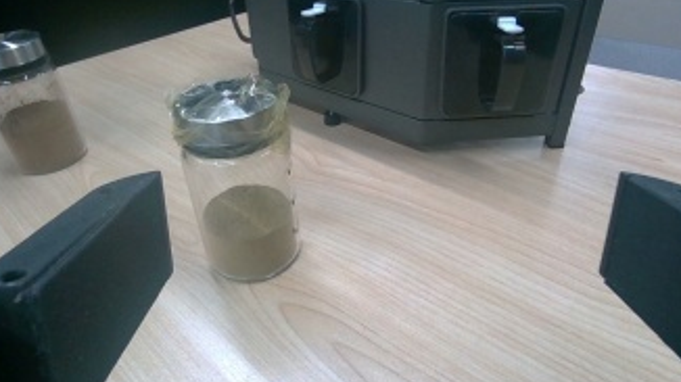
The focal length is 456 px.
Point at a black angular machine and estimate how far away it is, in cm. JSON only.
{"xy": [425, 32], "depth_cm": 34.0}
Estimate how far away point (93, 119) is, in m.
0.511
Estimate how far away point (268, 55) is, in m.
0.500
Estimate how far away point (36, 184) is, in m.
0.400
